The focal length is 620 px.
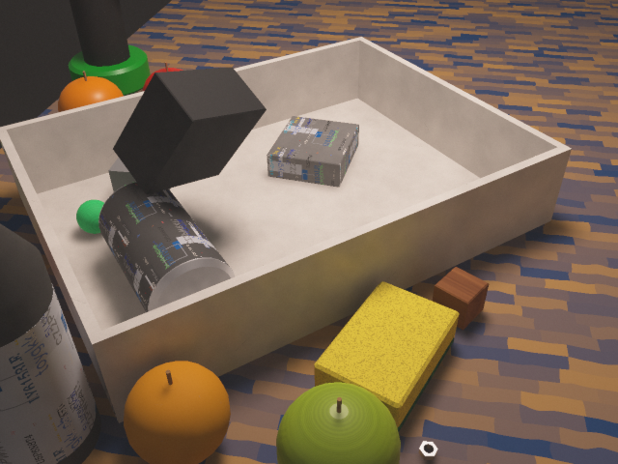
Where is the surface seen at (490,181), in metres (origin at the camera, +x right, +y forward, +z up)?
(0.139, 0.477, 0.039)

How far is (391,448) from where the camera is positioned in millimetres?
327

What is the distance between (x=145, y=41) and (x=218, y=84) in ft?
1.65

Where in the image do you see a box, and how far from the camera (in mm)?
[187, 127], 434 mm

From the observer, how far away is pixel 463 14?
0.99 meters

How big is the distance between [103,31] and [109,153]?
202mm

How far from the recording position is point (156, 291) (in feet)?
1.36

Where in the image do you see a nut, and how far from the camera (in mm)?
[430,447], 379 mm

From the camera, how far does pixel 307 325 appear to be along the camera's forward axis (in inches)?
17.70

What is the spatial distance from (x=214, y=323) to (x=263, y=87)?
35.0 cm

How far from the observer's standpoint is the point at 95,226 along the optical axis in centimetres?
53.3

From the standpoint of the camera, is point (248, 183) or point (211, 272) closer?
point (211, 272)

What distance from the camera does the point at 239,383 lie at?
16.61 inches

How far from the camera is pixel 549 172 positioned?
0.52 meters

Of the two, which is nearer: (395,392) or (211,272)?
(395,392)

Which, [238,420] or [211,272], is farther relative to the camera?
[211,272]

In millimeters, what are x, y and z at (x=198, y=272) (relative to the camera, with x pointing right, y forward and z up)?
(-75, 421, -27)

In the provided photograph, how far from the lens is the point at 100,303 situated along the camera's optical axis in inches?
18.91

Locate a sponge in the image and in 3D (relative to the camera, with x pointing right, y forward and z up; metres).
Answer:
[390,348], at (0.053, 0.405, -0.076)

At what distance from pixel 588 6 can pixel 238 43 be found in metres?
0.57
